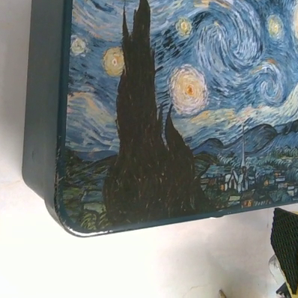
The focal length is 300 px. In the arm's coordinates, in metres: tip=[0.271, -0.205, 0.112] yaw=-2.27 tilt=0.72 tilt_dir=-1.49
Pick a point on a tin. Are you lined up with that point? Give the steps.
Tin: at (194, 88)
Going straight down, the gripper lands at: (94, 210)
Error right in the picture ≈ 0.050 m
Error up in the picture ≈ 0.049 m
Picture right, in the arm's axes = (cos(yaw), sin(yaw)) = (cos(-2.27), sin(-2.27)) = (-0.644, -0.765)
Picture up, in the arm's axes = (-sin(yaw), cos(yaw)) = (0.765, -0.644)
Move = error right * picture right + error up * picture up = 0.050 * (-0.644, -0.765) + 0.049 * (0.765, -0.644) = (0.005, -0.070) m
Goal = tip + move = (0.271, -0.205) + (0.005, -0.070) = (0.276, -0.275) m
Distance to move = sqrt(0.005^2 + (-0.070)^2) = 0.070 m
Lined up (within 0.02 m)? 0.070 >= 0.02, so no
